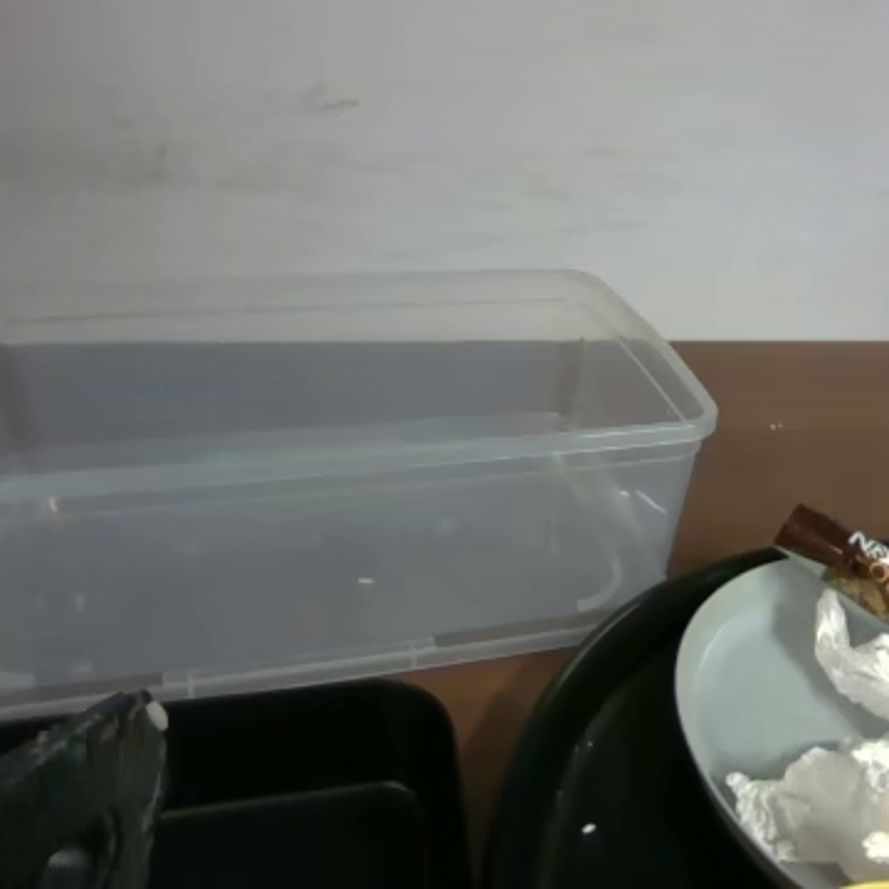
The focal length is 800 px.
1. Compared with the round black tray at (x=606, y=823), is the shallow black tray at (x=309, y=769) further right or left in the photo?
left
2. Say the robot moves its gripper 8 cm forward in the direction it's pointing. Would the fingertips end up short of where they'd be level with the round black tray at (x=606, y=823)?
yes
3. which way vertically in the image should the gripper go to move toward the round black tray at (x=606, y=823), down or up?
down
